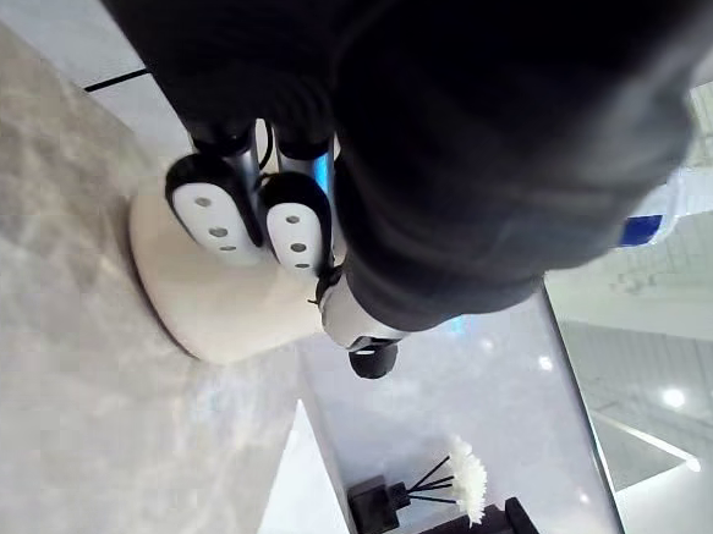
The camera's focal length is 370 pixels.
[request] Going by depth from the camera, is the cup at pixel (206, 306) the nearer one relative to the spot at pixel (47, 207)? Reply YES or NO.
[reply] NO.
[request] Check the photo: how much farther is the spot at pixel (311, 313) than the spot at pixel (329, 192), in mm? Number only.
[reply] 51
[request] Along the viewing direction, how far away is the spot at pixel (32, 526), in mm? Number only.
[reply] 66
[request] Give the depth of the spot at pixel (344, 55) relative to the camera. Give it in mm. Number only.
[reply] 63
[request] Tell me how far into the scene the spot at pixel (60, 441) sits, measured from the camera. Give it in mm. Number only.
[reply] 78
